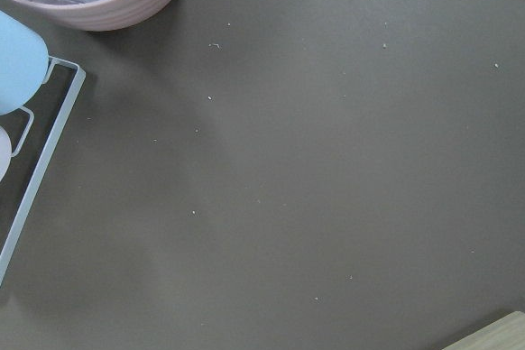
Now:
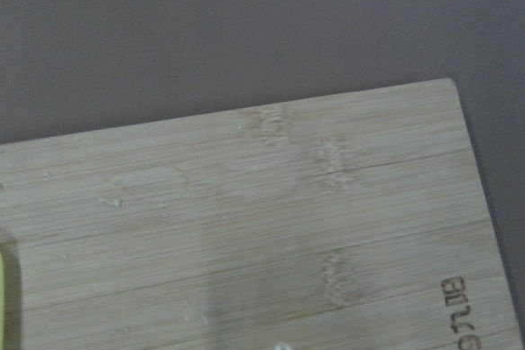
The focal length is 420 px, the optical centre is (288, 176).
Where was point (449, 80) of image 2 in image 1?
[522, 313]
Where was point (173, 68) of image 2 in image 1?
[382, 342]
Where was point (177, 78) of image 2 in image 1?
[386, 347]
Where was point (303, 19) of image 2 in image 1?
[436, 293]
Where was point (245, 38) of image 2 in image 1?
[411, 313]
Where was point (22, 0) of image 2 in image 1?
[297, 329]
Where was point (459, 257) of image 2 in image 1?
out of view
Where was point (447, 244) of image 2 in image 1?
out of view
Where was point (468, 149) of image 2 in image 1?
out of view
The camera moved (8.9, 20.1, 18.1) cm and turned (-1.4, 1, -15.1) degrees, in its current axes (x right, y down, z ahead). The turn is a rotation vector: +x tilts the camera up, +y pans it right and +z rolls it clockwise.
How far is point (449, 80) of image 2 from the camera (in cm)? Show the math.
Match in image 1: (522, 313)
Lens distortion: small
Without the rotation = (522, 313) rotated by (1.4, -1, 15.1) degrees = (469, 355)
Shift in y = 355 - 80 = 275 px
Pixels from centre = 355 - 176 = 179 px
Depth = (focal length * move down - pixels from centre * move ahead) / shift = (420 * 20.1 - 179 * 18.1) / 275 = (8442 - 3239.9) / 275 = 5202.1 / 275 = 18.9 cm
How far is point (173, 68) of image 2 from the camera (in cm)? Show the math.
Match in image 1: (382, 342)
Lens distortion: small
Without the rotation = (382, 342) rotated by (1.4, -1, 15.1) degrees = (329, 347)
Shift in y = 347 - 68 = 279 px
Pixels from centre = 347 - 176 = 171 px
Depth = (focal length * move down - pixels from centre * move ahead) / shift = (420 * 20.1 - 171 * 18.1) / 279 = (8442 - 3095.1) / 279 = 5346.9 / 279 = 19.2 cm
